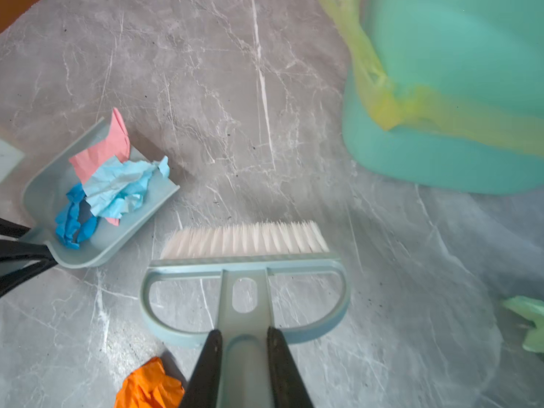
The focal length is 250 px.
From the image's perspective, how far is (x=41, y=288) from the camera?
0.23m

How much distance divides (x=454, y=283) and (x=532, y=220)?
9.3cm

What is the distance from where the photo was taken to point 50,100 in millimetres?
307

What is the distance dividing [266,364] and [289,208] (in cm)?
18.7

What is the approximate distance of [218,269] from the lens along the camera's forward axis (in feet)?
0.38

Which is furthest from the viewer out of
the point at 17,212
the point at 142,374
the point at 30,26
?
the point at 30,26

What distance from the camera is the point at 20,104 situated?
0.31 meters

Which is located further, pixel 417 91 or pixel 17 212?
pixel 17 212

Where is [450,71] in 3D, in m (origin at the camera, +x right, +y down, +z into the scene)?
(0.085, -0.060, 0.129)

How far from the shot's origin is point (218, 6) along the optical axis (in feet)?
1.14

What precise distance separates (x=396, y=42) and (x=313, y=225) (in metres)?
0.10

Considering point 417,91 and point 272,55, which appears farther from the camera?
point 272,55

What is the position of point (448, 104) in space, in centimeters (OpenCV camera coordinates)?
(8.2, -4.4, 12.6)

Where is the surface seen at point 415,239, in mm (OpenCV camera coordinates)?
(132, 31, 248)

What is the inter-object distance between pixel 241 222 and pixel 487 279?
22.3cm

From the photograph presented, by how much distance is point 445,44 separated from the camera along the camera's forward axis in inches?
4.85

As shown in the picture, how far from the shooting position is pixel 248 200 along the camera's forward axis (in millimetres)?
261

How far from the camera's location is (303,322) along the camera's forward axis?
22.6 centimetres

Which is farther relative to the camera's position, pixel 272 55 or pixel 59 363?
pixel 272 55

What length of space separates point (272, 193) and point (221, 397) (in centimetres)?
20.7

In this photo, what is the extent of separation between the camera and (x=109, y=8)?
1.169 ft

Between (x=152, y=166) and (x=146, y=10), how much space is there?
0.28 metres

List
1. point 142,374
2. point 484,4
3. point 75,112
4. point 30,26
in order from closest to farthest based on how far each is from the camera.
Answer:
point 484,4 < point 142,374 < point 75,112 < point 30,26
